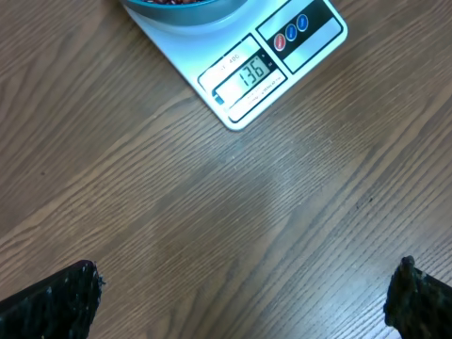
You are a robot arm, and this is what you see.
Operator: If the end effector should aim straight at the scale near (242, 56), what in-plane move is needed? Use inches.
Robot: 0.2 inches to the left and 1.6 inches up
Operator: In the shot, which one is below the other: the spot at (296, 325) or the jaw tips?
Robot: the spot at (296, 325)
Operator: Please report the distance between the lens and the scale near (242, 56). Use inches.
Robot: approximately 11.3 inches
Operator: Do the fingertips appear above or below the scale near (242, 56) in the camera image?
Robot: below
